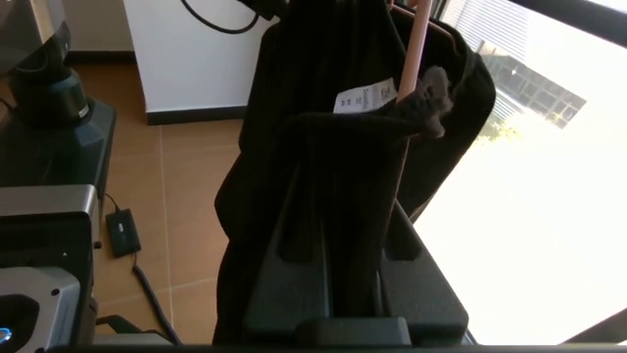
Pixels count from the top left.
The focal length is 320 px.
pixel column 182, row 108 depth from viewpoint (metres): 1.9
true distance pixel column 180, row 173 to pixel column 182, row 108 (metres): 0.5
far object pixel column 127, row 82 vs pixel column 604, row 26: pixel column 127, row 82
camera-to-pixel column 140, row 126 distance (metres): 1.8
